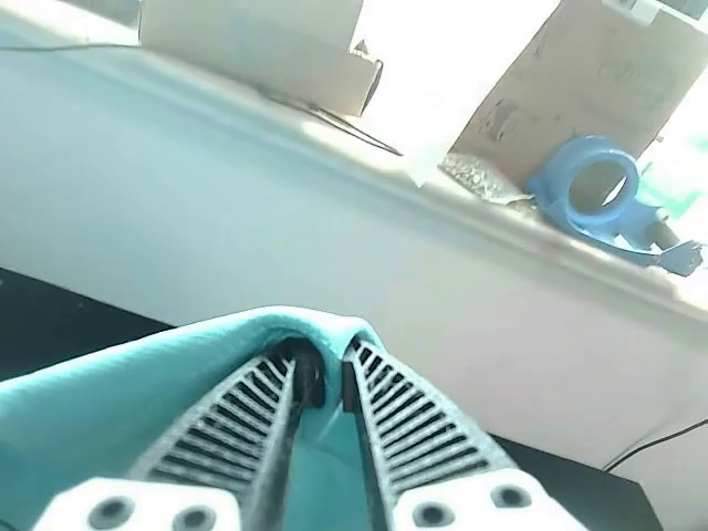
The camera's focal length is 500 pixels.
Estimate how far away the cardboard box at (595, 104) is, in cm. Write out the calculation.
True span ≈ 16.5 cm
Endpoints: (525, 49), (648, 145)
Apparent span = sqrt((648 - 525)^2 + (145 - 49)^2) = 156 px
Distance from the camera = focal length * true span / apparent span = 500 * 16.5 / 156 = 52.9 cm
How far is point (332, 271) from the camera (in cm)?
51.0
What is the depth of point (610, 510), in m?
0.59
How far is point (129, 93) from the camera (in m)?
0.43
